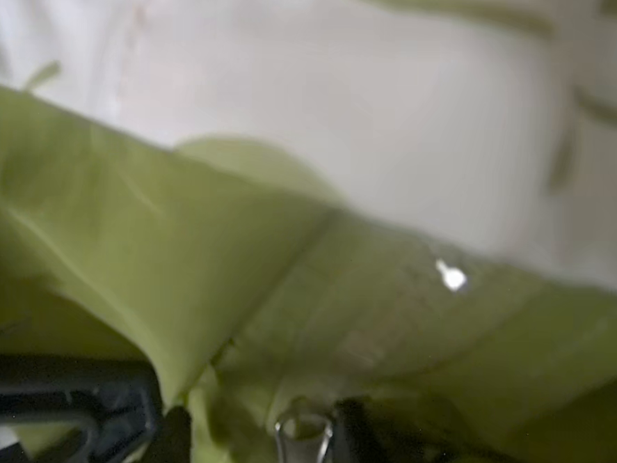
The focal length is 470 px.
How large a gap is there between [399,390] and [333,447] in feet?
0.074

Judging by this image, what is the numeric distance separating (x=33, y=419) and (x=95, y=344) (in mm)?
16

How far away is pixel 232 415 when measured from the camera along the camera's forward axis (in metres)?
0.098

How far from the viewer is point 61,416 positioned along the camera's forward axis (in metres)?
0.093

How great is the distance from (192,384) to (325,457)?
2.9cm

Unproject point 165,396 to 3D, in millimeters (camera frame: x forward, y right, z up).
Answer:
(103, -31, -32)

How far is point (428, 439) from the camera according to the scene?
89mm

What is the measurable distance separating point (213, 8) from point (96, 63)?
0.017 m

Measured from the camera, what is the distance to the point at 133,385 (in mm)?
99

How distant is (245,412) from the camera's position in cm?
9.7

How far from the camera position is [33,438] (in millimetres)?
101

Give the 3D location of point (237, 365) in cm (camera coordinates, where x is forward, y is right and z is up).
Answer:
(9.5, -1.5, -2.4)

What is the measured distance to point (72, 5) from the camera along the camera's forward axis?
54 mm

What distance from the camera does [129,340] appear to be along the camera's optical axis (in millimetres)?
100

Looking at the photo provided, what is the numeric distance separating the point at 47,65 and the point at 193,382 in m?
0.066

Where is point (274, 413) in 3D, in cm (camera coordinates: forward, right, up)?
(9.5, -0.7, -3.2)

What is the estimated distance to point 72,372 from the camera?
0.093 metres

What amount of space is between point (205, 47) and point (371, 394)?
63mm
